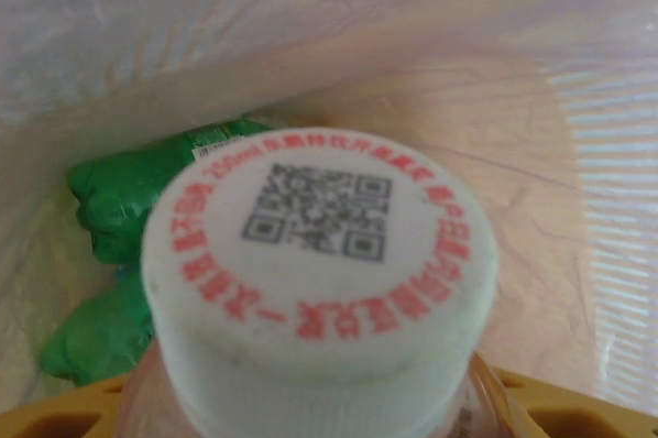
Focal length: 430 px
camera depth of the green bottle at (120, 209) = 23.4 centimetres
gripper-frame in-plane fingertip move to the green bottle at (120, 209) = 10.1 centimetres left / 2.3 centimetres down
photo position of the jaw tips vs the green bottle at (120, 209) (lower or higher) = lower
